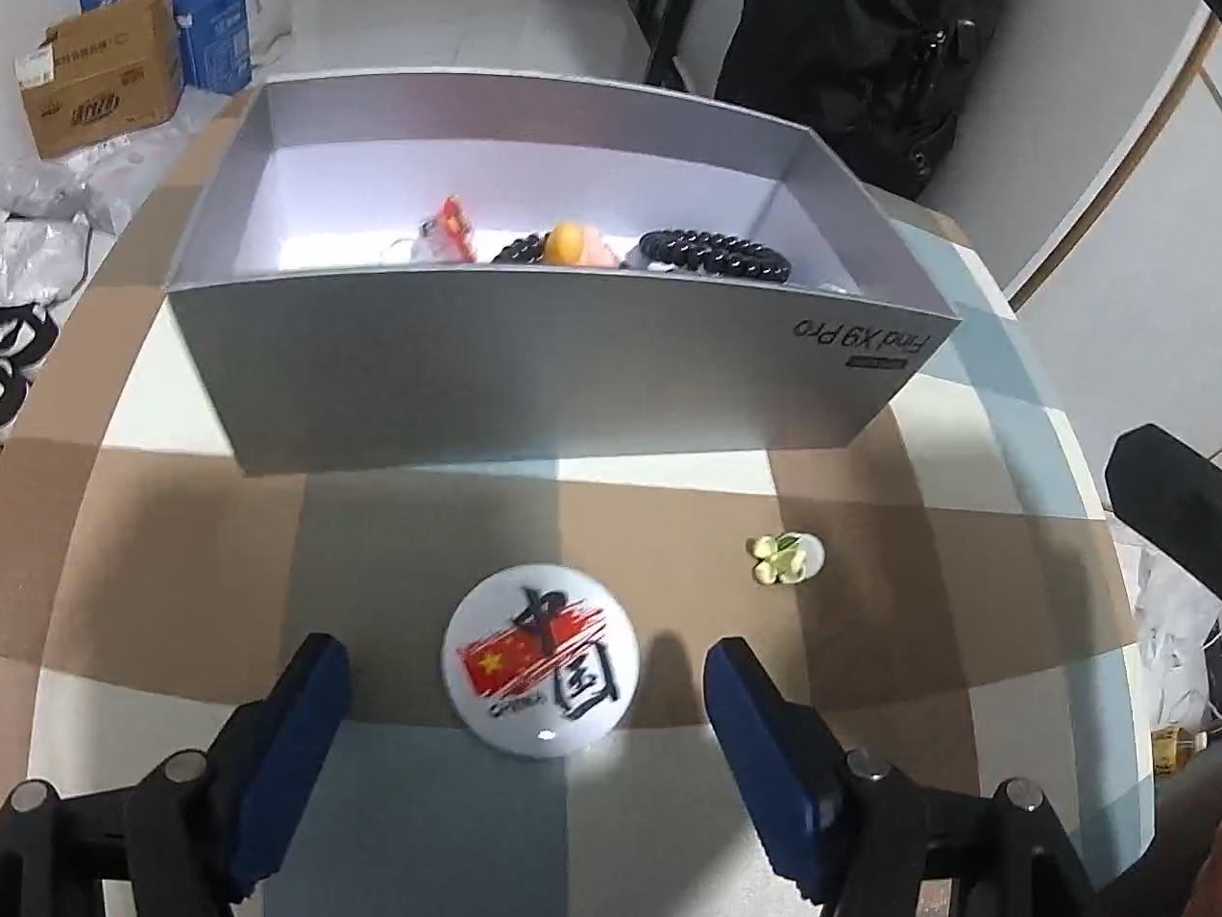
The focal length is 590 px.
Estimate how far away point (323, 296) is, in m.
0.092
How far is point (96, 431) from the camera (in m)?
0.134
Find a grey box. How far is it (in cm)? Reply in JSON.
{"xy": [334, 353], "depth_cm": 10.5}
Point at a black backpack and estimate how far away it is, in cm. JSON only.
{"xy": [831, 61], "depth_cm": 33.4}
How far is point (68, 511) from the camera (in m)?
0.122
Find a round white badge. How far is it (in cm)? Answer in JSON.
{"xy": [537, 660], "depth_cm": 12.1}
